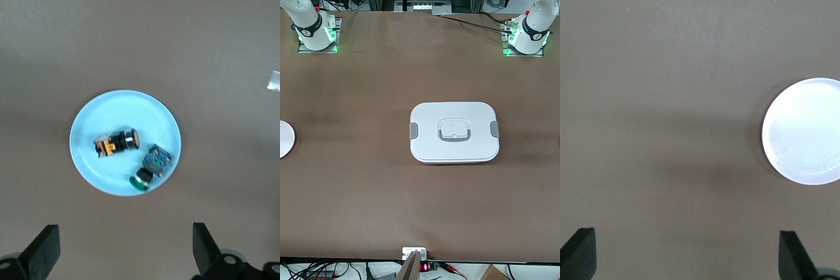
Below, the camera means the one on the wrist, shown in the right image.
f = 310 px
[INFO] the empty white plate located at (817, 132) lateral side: right
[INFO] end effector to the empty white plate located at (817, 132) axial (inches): 14.9
